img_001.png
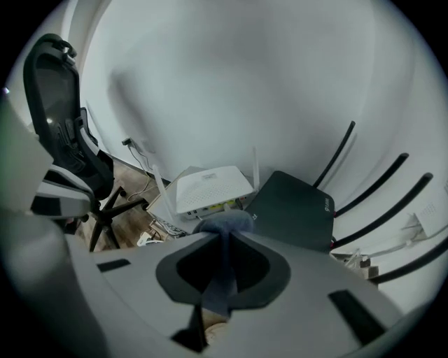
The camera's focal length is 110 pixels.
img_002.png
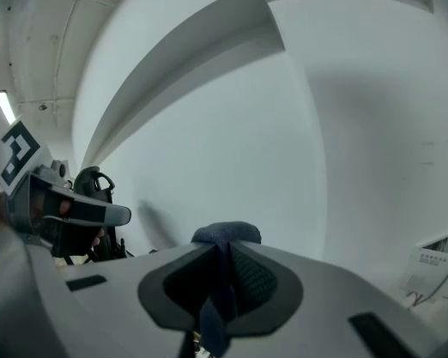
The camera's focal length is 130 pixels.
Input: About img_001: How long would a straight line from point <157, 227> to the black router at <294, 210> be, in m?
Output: 0.463 meters.
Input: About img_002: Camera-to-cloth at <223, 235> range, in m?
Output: 0.103 meters.
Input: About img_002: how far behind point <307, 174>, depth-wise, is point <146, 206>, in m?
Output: 0.466 meters.
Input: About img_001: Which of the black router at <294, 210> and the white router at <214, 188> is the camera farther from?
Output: The white router.
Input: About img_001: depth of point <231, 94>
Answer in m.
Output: 0.212 meters.
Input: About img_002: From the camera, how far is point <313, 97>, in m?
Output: 0.295 meters.
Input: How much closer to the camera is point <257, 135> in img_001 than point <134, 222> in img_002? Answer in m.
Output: 0.740 meters.
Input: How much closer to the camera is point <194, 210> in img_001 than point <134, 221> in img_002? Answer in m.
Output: 0.794 meters.
